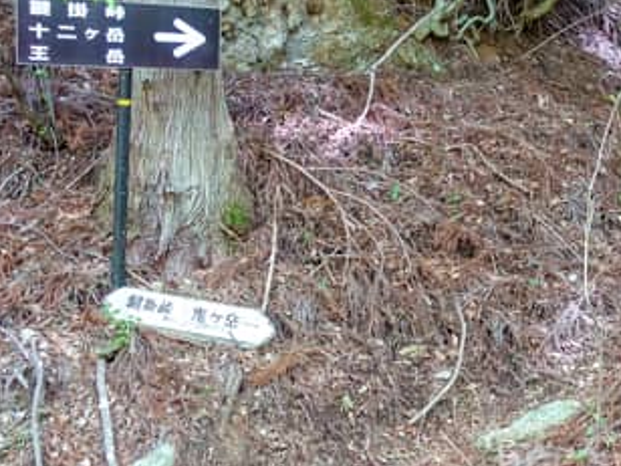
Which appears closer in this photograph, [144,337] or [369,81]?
[144,337]

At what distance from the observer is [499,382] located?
14.8ft

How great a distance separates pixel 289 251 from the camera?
477cm

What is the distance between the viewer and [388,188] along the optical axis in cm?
535

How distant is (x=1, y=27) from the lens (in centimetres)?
575

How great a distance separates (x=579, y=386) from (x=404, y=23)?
3.84 metres

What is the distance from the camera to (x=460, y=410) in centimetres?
432

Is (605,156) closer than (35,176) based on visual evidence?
No

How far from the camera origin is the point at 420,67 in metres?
6.96

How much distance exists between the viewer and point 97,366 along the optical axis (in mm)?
4128

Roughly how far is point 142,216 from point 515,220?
2.40m

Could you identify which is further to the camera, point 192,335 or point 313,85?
point 313,85

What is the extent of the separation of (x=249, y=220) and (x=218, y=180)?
0.30 m

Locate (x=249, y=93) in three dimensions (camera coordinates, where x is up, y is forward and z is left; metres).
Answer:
(0.98, 5.86, 0.42)

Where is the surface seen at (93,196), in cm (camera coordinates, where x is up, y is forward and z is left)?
(22, 501, 125)

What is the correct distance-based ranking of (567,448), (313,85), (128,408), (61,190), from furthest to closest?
(313,85) → (61,190) → (128,408) → (567,448)

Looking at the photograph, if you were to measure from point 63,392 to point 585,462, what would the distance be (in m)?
2.38

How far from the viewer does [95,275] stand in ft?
14.8

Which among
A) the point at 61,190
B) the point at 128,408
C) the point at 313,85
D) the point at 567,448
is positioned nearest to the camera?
the point at 567,448

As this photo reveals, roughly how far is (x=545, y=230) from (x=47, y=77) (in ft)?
11.1

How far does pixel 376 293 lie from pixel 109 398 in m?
1.49

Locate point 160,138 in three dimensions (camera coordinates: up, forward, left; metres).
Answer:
(0.52, 4.64, 0.81)

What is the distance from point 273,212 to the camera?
16.2ft
